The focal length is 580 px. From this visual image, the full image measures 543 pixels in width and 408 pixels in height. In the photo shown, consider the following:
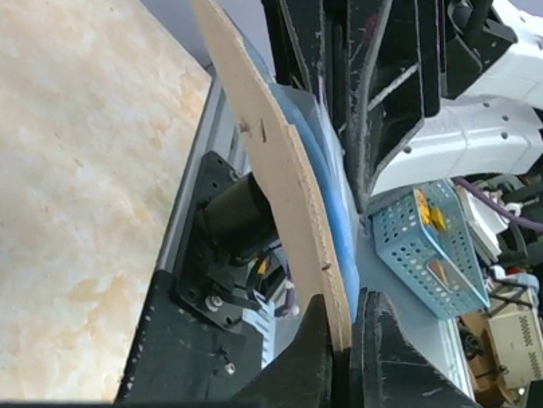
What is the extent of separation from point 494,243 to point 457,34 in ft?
3.971

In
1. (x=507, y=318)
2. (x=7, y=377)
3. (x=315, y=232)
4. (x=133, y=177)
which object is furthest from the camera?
(x=507, y=318)

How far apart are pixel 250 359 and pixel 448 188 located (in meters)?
0.724

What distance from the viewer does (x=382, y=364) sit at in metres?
0.097

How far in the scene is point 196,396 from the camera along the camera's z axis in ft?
1.344

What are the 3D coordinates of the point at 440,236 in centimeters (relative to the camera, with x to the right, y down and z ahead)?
(31.2, 6.0, 103.8)

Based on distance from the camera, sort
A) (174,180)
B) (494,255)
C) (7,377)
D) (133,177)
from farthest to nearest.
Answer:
(494,255), (174,180), (133,177), (7,377)

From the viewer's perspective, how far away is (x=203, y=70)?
2.304 feet

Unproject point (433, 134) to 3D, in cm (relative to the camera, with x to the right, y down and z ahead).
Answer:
(13.4, -5.7, 46.6)

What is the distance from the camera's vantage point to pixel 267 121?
150mm

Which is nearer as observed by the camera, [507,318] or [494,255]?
[494,255]

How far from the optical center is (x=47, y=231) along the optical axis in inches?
15.47

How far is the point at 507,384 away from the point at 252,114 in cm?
306.1

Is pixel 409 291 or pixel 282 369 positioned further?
pixel 409 291

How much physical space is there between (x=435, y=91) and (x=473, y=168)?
0.288 meters

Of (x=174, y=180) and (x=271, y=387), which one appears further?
(x=174, y=180)

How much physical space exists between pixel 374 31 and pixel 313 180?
0.081m

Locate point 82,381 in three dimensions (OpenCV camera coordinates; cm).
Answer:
(-10.9, 10.4, 35.1)

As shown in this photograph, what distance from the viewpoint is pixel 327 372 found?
9.6 cm

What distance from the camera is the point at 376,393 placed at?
82mm

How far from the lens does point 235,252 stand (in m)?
0.508

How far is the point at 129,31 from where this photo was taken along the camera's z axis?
1.998 ft

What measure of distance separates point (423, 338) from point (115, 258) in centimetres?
52.6
